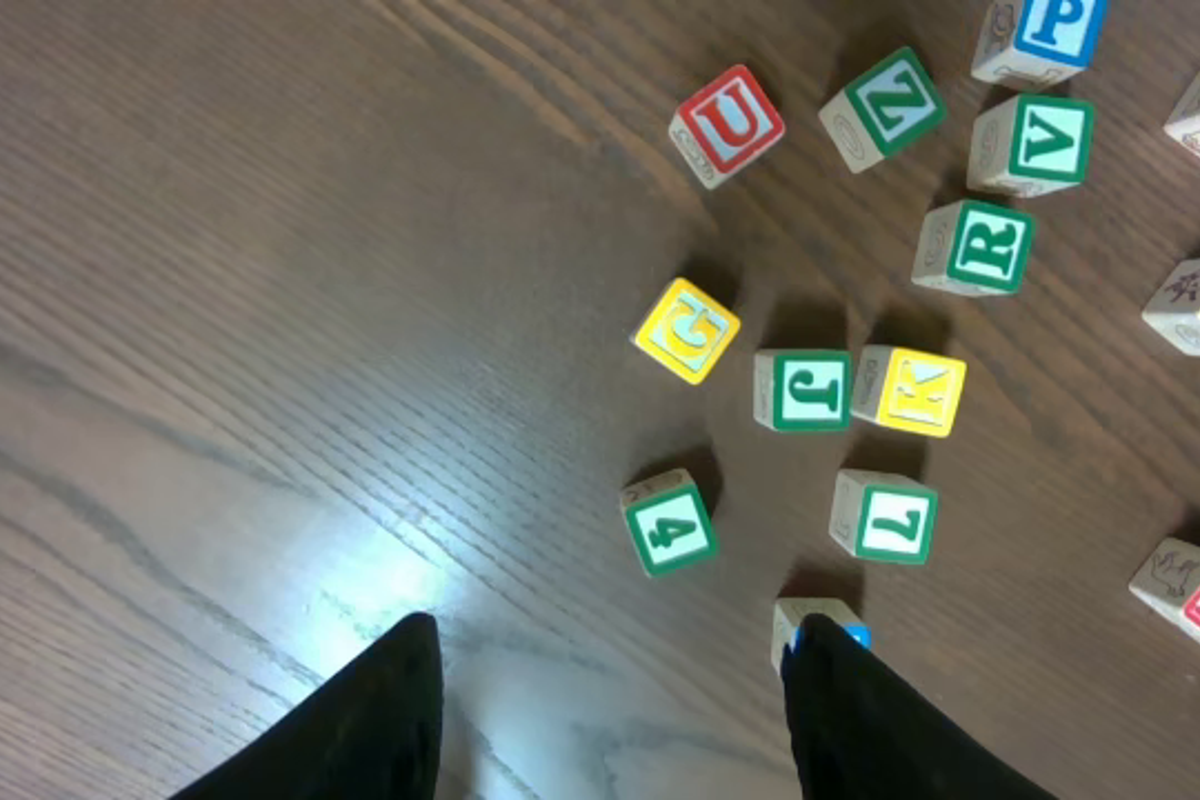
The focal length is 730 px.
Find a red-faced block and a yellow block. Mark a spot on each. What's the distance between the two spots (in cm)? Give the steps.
Red-faced block: pixel (725, 125), depth ≈ 26.0 cm
Yellow block: pixel (685, 334), depth ≈ 26.8 cm
Offset across the image ≈ 7.6 cm
Depth offset = 26.8 - 26.0 = 0.8 cm
Total distance = √(offset across the image² + depth offset²) = √(7.6² + 0.8²) = 7.6 cm
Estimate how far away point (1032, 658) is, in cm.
31.8
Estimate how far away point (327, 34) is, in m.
0.28
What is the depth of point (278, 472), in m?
0.30
